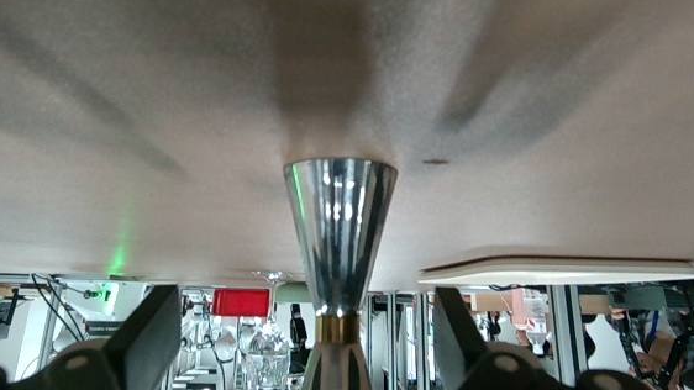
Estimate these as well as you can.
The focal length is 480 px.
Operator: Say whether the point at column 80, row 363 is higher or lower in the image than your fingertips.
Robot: Lower
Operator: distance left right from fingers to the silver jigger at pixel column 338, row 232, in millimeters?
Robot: Right: 11 mm
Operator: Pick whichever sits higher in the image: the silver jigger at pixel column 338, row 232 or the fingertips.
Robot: The silver jigger at pixel column 338, row 232
